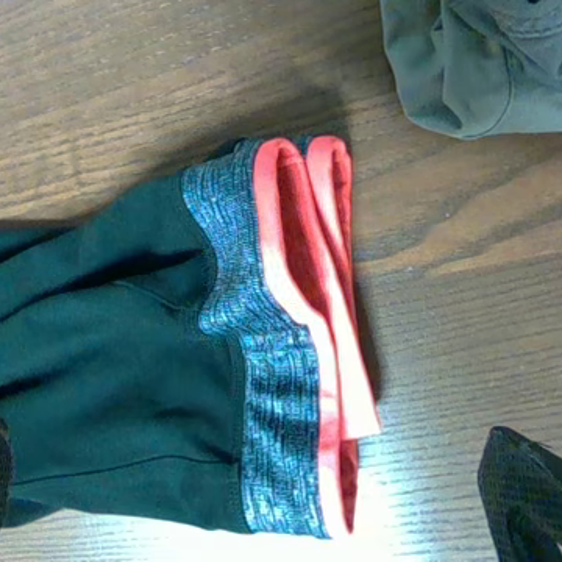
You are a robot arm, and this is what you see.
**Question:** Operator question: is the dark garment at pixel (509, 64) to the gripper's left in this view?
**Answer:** Nope

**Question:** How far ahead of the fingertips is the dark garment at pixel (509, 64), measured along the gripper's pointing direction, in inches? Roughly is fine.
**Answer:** 6 in

